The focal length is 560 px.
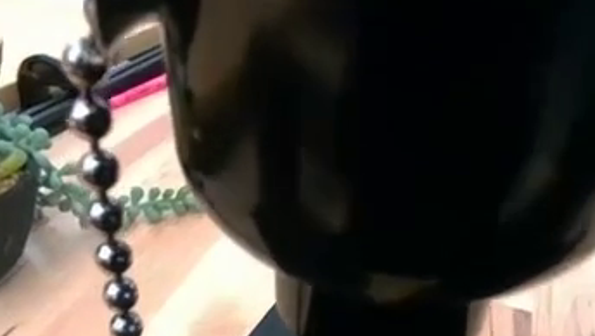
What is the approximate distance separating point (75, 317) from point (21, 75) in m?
0.290

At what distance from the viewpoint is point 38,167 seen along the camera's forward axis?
0.294 meters

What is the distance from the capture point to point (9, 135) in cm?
29.2

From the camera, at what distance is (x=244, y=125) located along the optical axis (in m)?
0.053

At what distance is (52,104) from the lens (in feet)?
1.557

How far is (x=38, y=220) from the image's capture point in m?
0.351

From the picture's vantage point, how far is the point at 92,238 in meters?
0.340

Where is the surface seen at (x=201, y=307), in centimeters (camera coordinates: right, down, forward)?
(-5.1, 7.3, 28.9)

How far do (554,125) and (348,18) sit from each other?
2.0cm

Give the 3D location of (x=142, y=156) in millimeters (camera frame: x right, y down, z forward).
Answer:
(-123, -8, 440)

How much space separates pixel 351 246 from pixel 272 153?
0.039 feet

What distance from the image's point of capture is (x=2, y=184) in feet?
0.863

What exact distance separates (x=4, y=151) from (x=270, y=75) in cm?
26.9

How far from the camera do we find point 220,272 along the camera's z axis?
0.318m

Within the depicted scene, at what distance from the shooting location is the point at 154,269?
1.036 ft

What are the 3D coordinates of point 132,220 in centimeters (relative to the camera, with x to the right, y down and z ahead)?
(-10.7, 3.4, 35.8)
